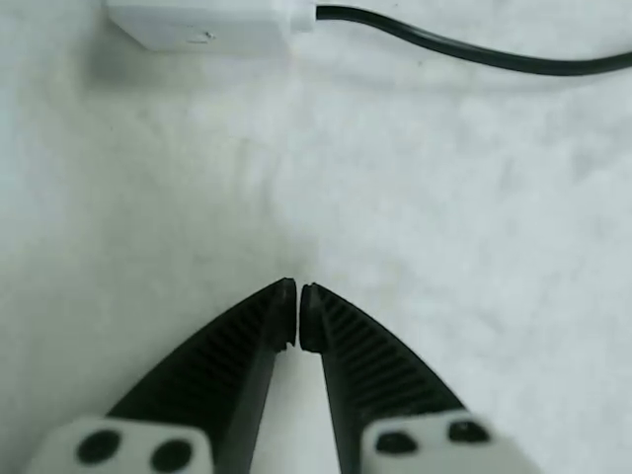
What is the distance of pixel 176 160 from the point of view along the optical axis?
0.13m

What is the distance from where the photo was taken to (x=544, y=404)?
0.418 feet

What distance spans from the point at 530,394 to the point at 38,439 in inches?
5.48

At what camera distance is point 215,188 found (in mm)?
133

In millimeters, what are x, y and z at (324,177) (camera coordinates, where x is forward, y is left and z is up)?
(133, 1, 18)

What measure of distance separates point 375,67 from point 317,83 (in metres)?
0.02

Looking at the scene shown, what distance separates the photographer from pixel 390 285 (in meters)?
0.13

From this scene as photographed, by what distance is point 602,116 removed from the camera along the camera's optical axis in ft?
0.45

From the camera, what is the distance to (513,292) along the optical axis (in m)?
0.13

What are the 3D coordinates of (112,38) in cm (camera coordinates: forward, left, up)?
(13.7, 6.6, 6.1)

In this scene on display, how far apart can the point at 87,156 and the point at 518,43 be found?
0.14 metres

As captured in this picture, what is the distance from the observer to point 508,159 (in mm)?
134

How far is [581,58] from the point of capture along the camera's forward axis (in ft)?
0.45

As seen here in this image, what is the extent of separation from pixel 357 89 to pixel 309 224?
44 mm
